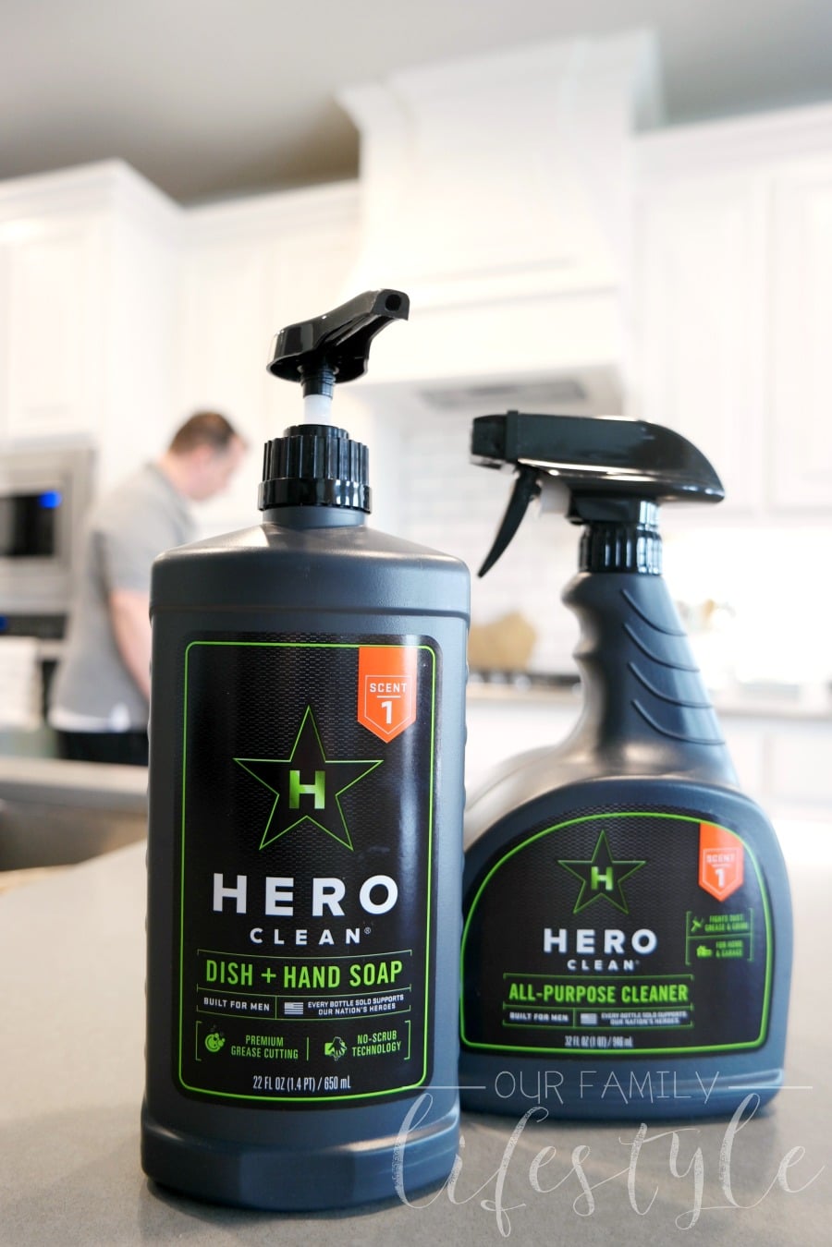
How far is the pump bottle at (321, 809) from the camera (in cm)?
26.7
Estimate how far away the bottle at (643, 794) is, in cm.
33.5
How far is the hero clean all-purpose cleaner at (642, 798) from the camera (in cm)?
33.5
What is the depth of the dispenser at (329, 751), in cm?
26.7
